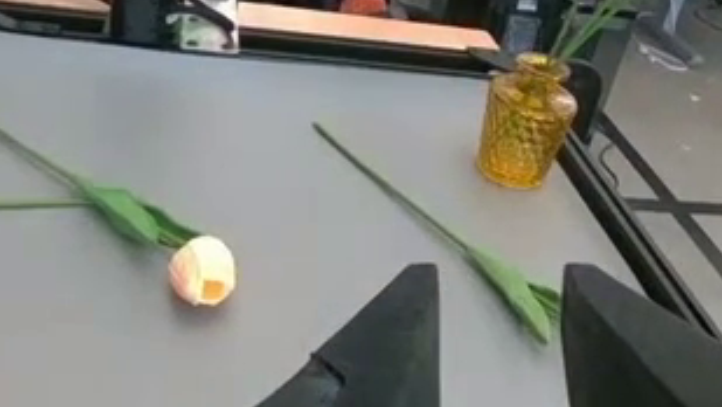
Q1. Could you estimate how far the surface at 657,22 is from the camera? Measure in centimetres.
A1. about 355.9 centimetres

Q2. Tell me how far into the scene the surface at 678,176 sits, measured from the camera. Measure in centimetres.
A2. about 247.7 centimetres

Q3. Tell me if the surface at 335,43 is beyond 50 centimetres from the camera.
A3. yep

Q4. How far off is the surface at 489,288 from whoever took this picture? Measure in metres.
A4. about 0.495 metres

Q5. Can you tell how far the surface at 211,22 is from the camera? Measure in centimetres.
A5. about 68.8 centimetres

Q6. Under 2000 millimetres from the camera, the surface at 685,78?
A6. nope

